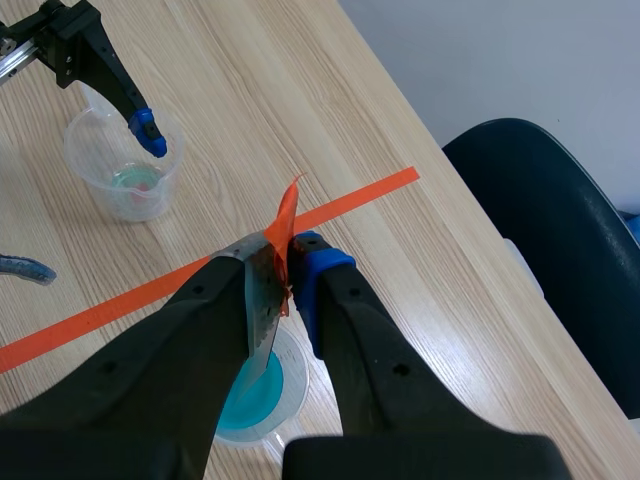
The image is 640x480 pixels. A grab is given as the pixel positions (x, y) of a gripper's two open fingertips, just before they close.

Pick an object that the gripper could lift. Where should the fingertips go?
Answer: [[87, 208], [185, 185]]

